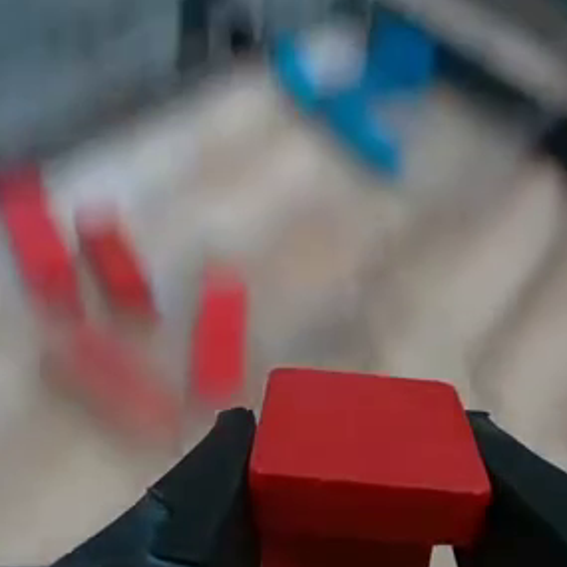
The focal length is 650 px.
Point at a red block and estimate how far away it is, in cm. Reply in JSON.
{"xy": [106, 249], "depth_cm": 41.4}
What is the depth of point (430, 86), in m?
0.639
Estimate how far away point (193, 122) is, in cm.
52.7
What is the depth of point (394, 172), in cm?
55.4
